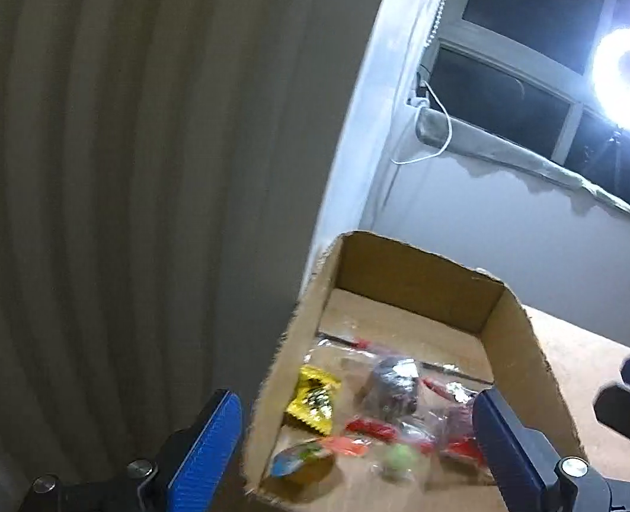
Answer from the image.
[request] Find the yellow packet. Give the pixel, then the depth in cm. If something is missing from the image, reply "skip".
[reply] (314, 397), 20.8 centimeters
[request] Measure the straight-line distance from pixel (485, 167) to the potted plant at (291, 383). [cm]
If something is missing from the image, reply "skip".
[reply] skip
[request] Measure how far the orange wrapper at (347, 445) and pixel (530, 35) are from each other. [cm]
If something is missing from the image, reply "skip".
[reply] The distance is about 165.6 centimeters.
